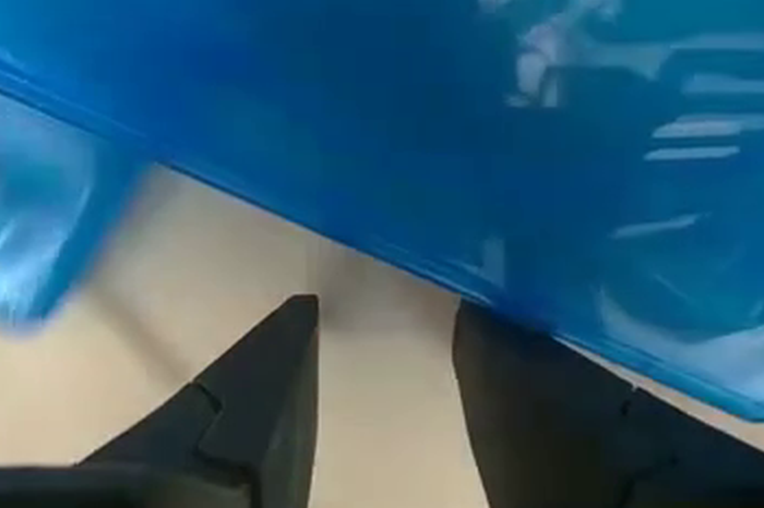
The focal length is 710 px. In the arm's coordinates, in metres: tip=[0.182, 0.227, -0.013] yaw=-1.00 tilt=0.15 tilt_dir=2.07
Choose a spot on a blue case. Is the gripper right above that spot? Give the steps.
Blue case: pixel (586, 44)
Going straight down, the gripper lands at: (392, 311)
Gap right in the picture ≈ 0.022 m
Gap up in the picture ≈ 0.043 m
Picture right, in the arm's axes = (cos(yaw), sin(yaw)) = (cos(-1.00), sin(-1.00)) = (0.540, -0.841)
Picture up, in the arm's axes = (-sin(yaw), cos(yaw)) = (0.841, 0.540)
Move = gap right × picture right + gap up × picture up = 0.022 × (0.540, -0.841) + 0.043 × (0.841, 0.540) = (0.048, 0.005) m
Target = tip + move = (0.182, 0.227) + (0.048, 0.005) = (0.230, 0.232) m
Distance to move = √(0.048² + 0.005²) = 0.048 m
Lined up (within 0.02 m)? 0.048 ≥ 0.02, so no
